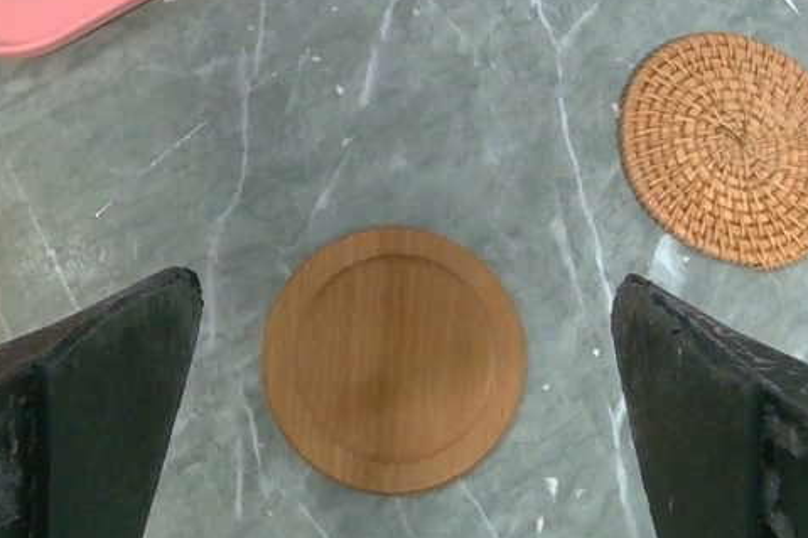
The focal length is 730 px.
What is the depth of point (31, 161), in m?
0.256
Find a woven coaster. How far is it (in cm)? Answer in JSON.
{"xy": [734, 142], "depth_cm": 29.1}
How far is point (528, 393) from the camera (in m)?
0.259
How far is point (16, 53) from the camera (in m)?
0.254
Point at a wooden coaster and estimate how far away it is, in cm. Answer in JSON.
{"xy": [395, 353], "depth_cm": 25.0}
